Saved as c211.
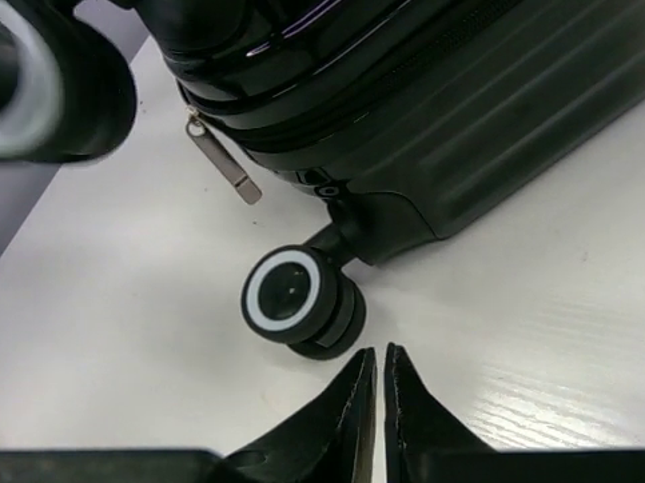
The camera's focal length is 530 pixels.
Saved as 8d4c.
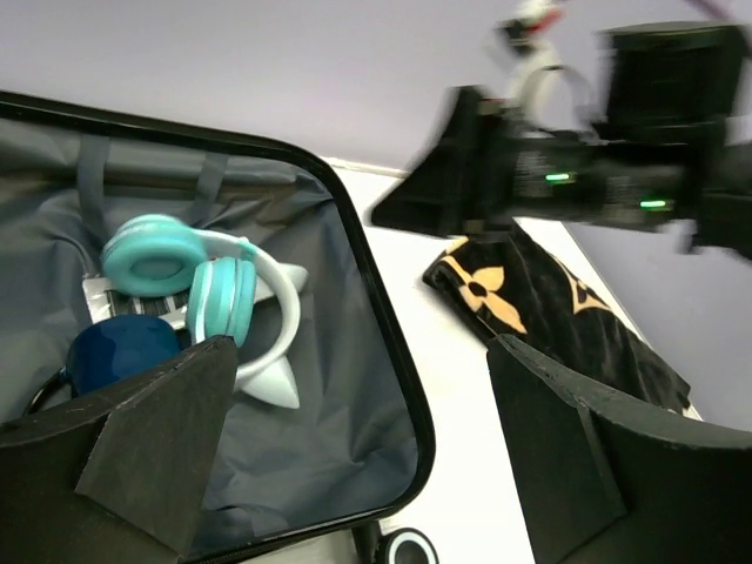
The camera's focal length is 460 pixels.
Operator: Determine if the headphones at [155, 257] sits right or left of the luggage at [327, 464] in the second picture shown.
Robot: left
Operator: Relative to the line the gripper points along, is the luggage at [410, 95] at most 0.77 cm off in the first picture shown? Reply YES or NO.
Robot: NO
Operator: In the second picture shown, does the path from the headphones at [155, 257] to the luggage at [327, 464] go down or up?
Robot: down
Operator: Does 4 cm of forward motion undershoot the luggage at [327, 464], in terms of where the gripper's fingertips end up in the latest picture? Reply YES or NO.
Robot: YES
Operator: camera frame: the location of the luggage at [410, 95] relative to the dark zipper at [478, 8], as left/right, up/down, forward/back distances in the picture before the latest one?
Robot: left by 2.5 cm; down by 2.7 cm; forward by 1.5 cm
